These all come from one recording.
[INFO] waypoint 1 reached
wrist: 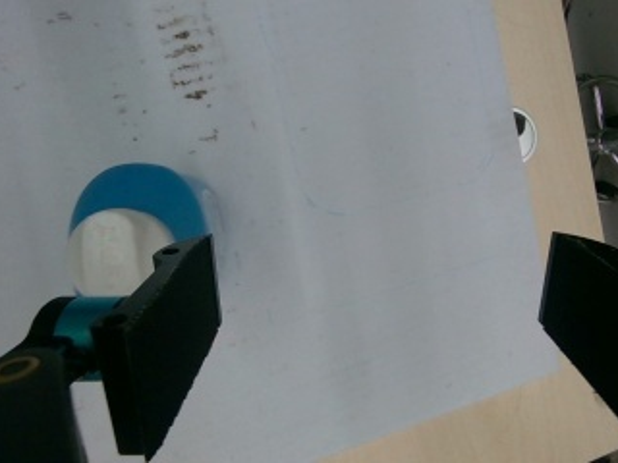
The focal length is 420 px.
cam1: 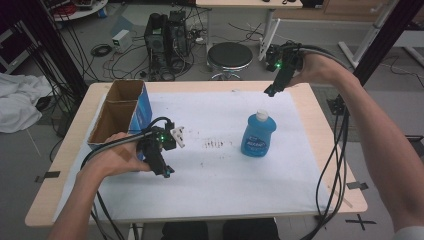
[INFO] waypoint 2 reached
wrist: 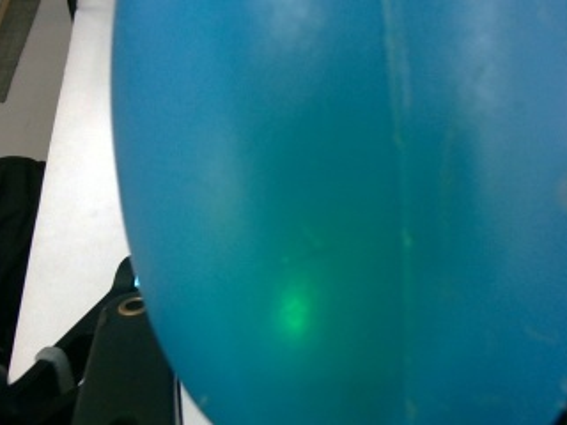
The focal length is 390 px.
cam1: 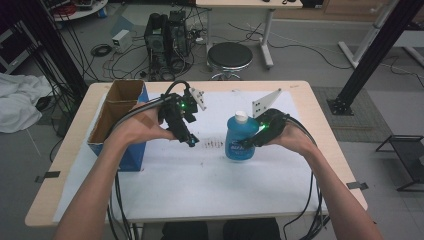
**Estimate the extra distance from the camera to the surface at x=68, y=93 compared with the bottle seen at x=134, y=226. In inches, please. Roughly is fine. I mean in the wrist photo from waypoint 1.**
approx. 7 inches

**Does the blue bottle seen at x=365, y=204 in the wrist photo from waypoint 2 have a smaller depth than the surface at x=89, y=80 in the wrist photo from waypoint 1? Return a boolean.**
true

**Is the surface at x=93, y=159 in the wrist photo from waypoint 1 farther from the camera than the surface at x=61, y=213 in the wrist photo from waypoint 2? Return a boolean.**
true

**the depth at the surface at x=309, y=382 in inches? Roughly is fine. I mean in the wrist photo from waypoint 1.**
approx. 14 inches

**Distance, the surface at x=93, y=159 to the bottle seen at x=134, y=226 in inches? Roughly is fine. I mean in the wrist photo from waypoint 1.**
approx. 8 inches

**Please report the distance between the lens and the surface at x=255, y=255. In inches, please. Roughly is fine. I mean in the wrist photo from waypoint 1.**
approx. 13 inches

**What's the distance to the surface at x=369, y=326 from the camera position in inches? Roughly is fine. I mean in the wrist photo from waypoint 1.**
approx. 14 inches

